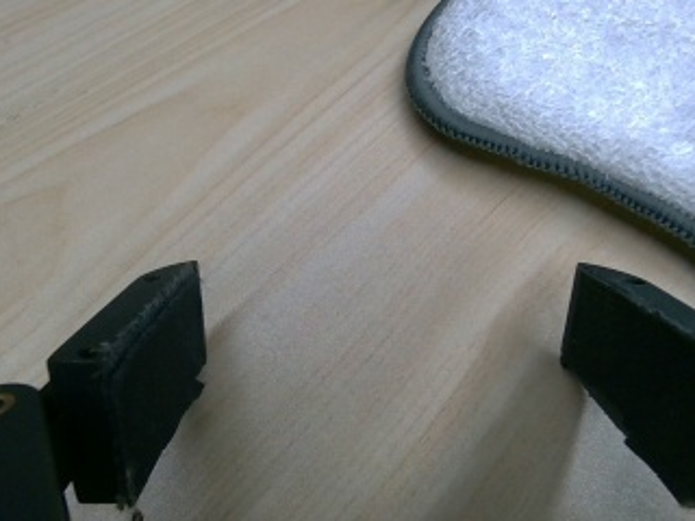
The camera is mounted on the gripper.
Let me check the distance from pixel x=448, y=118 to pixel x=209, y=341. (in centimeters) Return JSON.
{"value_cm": 8.6}
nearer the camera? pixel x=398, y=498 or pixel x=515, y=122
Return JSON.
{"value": "pixel x=398, y=498"}
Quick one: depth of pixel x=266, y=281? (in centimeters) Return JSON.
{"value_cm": 11.4}
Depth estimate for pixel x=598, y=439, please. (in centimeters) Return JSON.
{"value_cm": 9.8}
